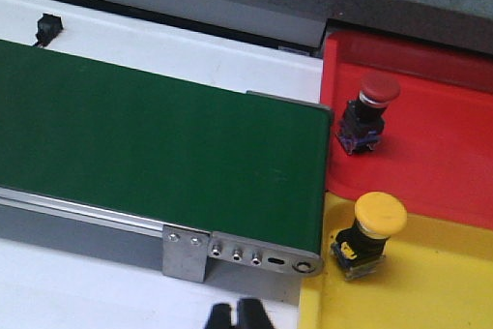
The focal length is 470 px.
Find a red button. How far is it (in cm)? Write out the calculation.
Position in the image: (382, 88)
Edge pixels: (362, 87), (399, 87)
Size in the image = 399 − 362 = 37 px
Real size ≈ 3.5 cm
Depth = focal length × real size / size in the image = 470 × 3.5 / 37 = 44.5 cm
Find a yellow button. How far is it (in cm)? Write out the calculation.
Position in the image: (379, 212)
Edge pixels: (370, 192), (391, 234)
Size in the image = √((391 − 370)² + (234 − 192)²) = 47 px
Real size ≈ 3.5 cm
Depth = focal length × real size / size in the image = 470 × 3.5 / 47 = 35.0 cm
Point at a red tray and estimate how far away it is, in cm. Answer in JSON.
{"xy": [461, 151], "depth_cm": 50.2}
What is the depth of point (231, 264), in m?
0.394
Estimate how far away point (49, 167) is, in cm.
34.3
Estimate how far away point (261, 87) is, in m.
0.530
